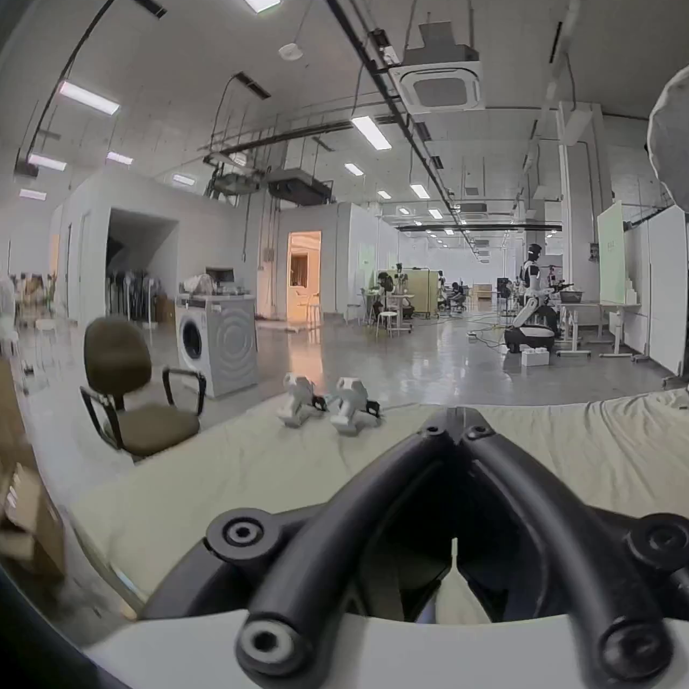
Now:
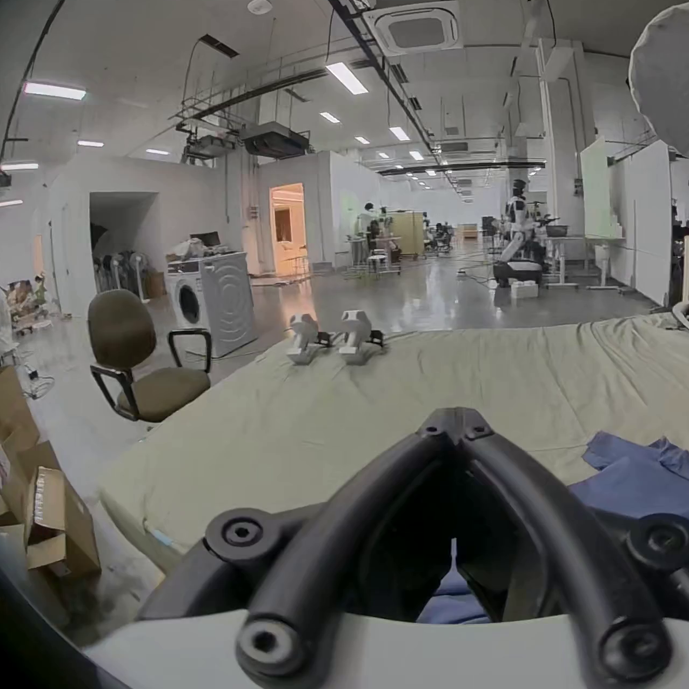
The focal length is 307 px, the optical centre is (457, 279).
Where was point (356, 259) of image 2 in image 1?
[368, 313]
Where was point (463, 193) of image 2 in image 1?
[480, 253]
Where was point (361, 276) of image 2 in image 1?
[371, 331]
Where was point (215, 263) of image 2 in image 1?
[223, 304]
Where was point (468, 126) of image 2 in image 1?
[488, 187]
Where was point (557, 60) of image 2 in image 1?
[577, 124]
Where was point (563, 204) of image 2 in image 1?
[579, 269]
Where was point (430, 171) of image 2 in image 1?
[448, 230]
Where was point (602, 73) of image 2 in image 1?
[620, 136]
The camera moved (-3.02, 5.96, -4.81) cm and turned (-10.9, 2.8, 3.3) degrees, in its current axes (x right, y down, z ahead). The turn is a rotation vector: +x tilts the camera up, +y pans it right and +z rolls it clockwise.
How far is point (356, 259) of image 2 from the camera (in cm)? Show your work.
Same point in image 1: (368, 313)
Lens distortion: small
With the camera's turn undone = (368, 313) rotated by (10.9, -2.8, -3.3) degrees = (352, 260)
Shift in x = 352 - 356 = -4 px, too small to triangulate
Estimated depth ~ 680.8 cm
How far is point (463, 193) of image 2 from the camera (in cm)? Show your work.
Same point in image 1: (480, 253)
Lens distortion: small
With the camera's turn undone = (480, 253) rotated by (10.9, -2.8, -3.3) degrees = (462, 192)
Shift in x = 462 - 463 = -1 px, too small to triangulate
Estimated depth ~ 734.2 cm
